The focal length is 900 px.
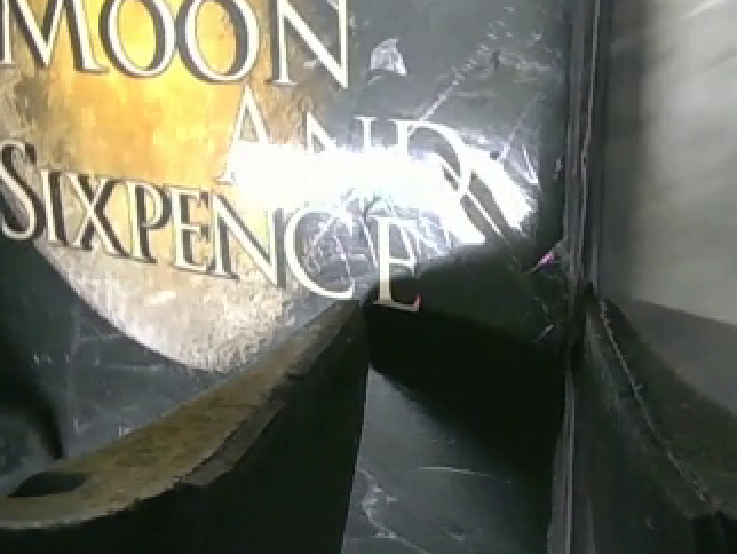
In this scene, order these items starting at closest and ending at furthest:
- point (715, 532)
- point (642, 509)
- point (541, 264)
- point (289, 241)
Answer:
point (715, 532) → point (642, 509) → point (541, 264) → point (289, 241)

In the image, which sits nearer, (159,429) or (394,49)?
(159,429)

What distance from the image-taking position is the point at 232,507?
3.20 inches

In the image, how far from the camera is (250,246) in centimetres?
16.0

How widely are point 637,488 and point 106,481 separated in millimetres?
46

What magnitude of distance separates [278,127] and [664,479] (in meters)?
0.10

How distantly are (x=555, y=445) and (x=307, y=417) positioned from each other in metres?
0.05

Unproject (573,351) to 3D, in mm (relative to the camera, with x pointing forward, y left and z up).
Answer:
(138, -32, -12)

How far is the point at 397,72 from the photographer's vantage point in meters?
0.14

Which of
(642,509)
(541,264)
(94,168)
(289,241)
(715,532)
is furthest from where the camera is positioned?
(94,168)

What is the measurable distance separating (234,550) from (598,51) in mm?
85

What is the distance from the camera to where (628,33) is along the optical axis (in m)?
0.13

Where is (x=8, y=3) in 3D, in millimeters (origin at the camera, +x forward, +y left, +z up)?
(178, 68, 52)

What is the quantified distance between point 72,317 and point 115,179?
35mm

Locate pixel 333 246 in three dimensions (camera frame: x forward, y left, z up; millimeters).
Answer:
(150, 5, 5)

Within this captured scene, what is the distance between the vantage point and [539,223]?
0.13 metres

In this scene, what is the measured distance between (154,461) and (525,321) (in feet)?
0.22

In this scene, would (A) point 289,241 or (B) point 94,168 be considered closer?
(A) point 289,241

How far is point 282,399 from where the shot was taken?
4.01 inches

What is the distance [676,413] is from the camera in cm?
9.2

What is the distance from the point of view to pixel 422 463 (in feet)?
0.51

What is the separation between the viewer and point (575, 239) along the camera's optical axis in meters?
0.13

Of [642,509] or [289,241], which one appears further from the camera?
[289,241]
